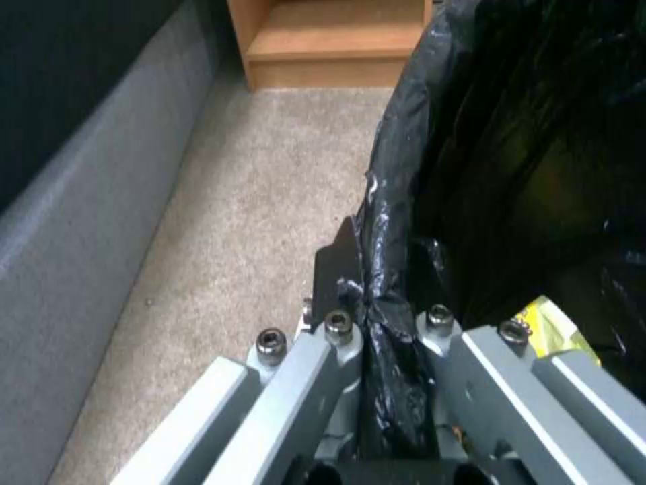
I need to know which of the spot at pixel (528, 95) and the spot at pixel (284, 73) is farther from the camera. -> the spot at pixel (284, 73)
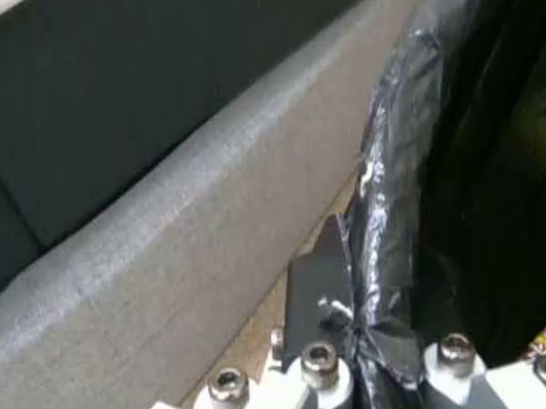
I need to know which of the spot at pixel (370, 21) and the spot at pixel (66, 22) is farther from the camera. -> the spot at pixel (370, 21)
